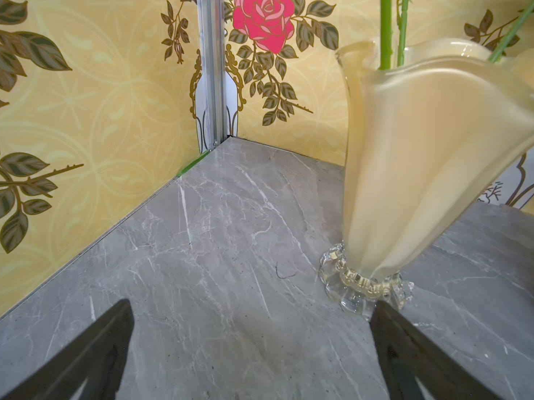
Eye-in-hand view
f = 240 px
[request] In the approach direction, what's the distance between the fingertips and the cream vase at (426, 154)?
[reply] Approximately 7.6 cm.
[request] Lining up with the cream vase at (426, 154) — what's the left/right and up/down move for the gripper?
[reply] Approximately 10.9 cm to the right and 3.2 cm up.
